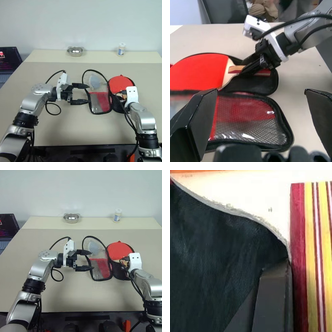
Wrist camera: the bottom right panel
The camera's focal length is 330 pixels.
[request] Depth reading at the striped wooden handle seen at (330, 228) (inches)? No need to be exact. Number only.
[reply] 4
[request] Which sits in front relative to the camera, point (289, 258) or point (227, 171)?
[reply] point (289, 258)
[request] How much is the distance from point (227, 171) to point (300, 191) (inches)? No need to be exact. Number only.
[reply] 1
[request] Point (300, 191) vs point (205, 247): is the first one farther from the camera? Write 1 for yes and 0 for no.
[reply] 0
